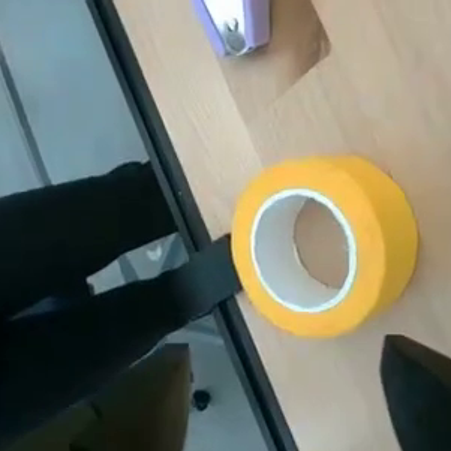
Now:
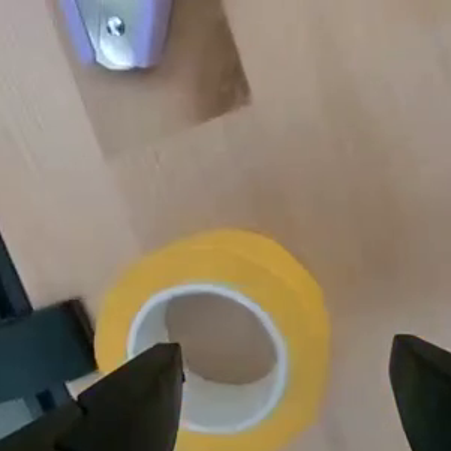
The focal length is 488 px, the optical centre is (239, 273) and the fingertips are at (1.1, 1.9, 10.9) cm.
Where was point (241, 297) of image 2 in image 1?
[319, 196]
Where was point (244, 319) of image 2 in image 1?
[331, 222]
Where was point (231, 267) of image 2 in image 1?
[312, 172]
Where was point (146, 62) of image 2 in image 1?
[253, 41]
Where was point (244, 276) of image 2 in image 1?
[321, 178]
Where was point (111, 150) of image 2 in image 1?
[248, 117]
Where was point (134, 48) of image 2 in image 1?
[246, 36]
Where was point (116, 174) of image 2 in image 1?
[252, 135]
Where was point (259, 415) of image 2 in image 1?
[338, 297]
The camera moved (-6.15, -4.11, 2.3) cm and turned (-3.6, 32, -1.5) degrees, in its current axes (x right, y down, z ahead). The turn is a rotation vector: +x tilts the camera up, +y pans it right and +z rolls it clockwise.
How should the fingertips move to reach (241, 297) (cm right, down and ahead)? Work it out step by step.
Match in image 1: (319, 196)
Lens distortion: small
Corrected for the turn = (319, 196) rotated by (3.6, -32, 1.5) degrees = (37, 155)
Shift in x = 37 - 241 = -204 px
Pixels from centre = 37 - 239 = -202 px
Depth = (focal length · move right - pixels from centre · move ahead) / shift = (488 · (-6.15) - (-202) · 2.3) / (-204) = (-3001.2 - (-464.6)) / (-204) = -2536.6 / (-204) = 12.4 cm
Right of the camera = (x - centre x) · depth / focal length = (241 - 239) · 12.4 / 488 = 0.1 cm
Down from the camera = (y - centre y) · depth / focal length = (297 - 273) · 12.4 / 488 = 0.6 cm
Offset = (right, down, depth) - fingertips = (0.1, 0.6, 12.4) - (1.1, 1.9, 10.9) = (-1.0, -1.3, 1.5) cm
Would the fingertips close on that exact spot? no
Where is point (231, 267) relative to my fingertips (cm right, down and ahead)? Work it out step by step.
Match in image 1: (312, 172)
Lens distortion: small
Corrected for the turn = (312, 172) rotated by (3.6, -32, 1.5) degrees = (29, 128)
Shift in x = 29 - 231 = -202 px
Pixels from centre = 29 - 239 = -210 px
Depth = (focal length · move right - pixels from centre · move ahead) / shift = (488 · (-6.15) - (-210) · 2.3) / (-202) = (-3001.2 - (-483)) / (-202) = -2518.2 / (-202) = 12.5 cm
Right of the camera = (x - centre x) · depth / focal length = (231 - 239) · 12.5 / 488 = -0.2 cm
Down from the camera = (y - centre y) · depth / focal length = (267 - 273) · 12.5 / 488 = -0.2 cm
Offset = (right, down, depth) - fingertips = (-0.2, -0.2, 12.5) - (1.1, 1.9, 10.9) = (-1.3, -2.1, 1.6) cm
Would the fingertips close on that exact spot? no
